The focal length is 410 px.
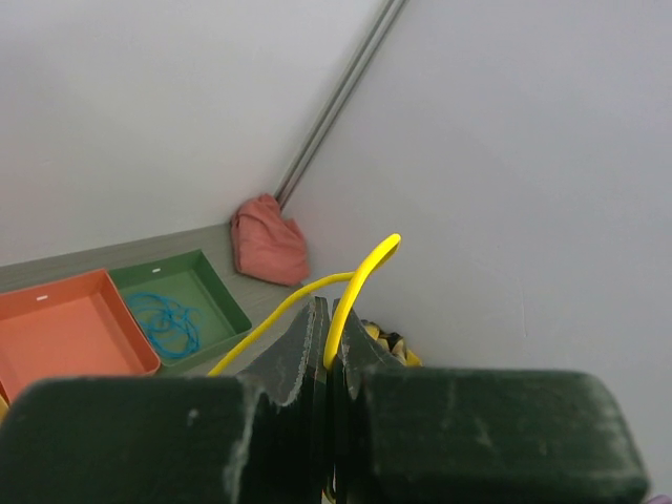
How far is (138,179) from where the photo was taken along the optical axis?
704mm

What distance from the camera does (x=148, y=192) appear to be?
74.8 cm

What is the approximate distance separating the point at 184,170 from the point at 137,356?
337 mm

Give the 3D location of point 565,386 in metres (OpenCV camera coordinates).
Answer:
(0.019, 0.011, 0.033)

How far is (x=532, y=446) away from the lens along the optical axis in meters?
0.030

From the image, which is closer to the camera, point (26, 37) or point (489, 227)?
point (26, 37)

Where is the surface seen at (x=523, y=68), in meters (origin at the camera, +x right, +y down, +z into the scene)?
(0.299, -0.297, 0.655)

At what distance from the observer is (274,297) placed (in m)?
0.914

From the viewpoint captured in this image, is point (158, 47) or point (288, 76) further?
point (288, 76)

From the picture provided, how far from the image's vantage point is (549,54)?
62.9 centimetres

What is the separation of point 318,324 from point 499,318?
0.732 meters

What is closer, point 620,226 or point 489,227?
point 620,226

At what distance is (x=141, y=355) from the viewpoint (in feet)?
2.158

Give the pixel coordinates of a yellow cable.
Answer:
[361,276]

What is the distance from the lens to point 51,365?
1.963 feet

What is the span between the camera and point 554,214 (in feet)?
2.202

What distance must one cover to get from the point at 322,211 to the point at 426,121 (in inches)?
12.61

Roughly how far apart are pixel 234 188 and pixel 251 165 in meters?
0.067
